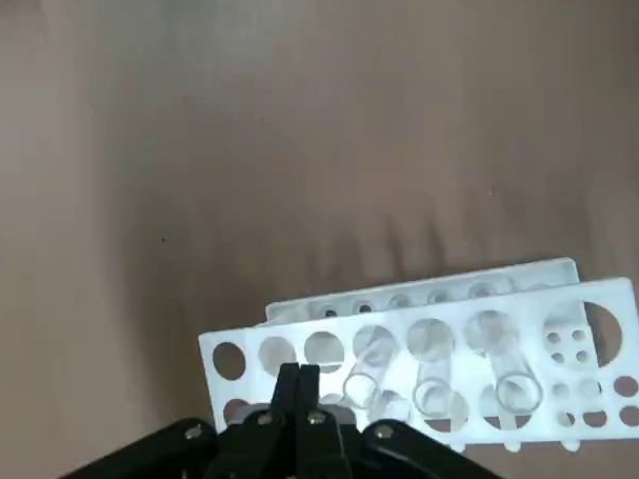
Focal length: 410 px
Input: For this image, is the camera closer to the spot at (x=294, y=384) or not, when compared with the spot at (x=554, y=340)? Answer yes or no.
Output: yes
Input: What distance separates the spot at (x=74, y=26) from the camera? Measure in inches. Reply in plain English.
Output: That's 15.1 in.
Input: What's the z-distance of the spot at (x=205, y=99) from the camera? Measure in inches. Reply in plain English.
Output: Maybe 13.4 in.
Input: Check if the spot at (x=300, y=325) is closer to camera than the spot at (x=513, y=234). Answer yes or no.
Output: yes
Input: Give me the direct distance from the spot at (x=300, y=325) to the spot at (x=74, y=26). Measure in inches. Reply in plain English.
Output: Around 14.5 in, point to point.
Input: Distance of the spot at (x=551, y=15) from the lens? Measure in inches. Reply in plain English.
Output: Estimated at 10.0 in.
